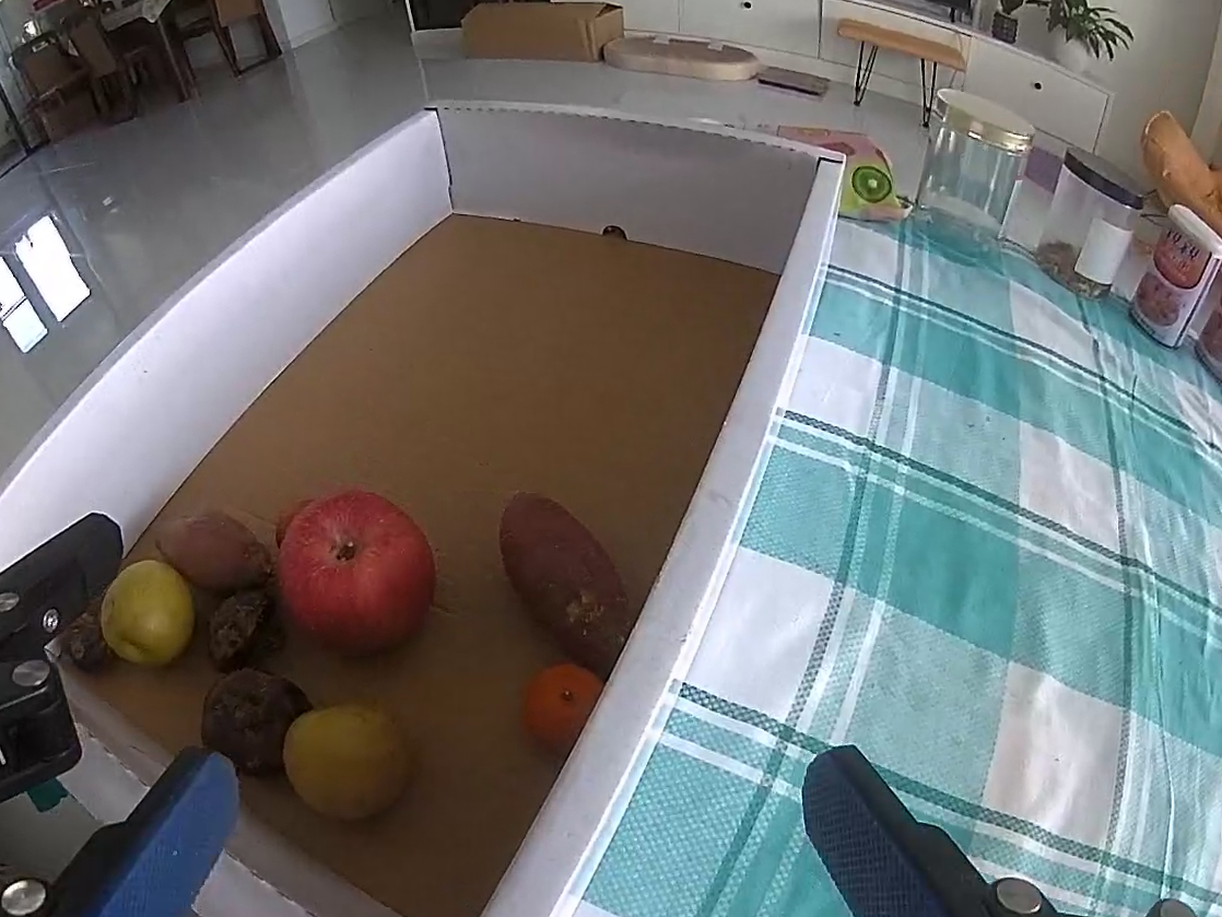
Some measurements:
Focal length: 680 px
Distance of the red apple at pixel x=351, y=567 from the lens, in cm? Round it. 26 cm.
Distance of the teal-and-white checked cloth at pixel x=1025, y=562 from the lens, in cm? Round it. 28 cm.
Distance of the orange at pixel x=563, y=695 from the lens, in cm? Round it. 25 cm.
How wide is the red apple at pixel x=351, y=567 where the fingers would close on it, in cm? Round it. 7 cm.
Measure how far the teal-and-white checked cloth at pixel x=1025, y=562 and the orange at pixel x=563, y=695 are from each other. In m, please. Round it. 0.26 m.
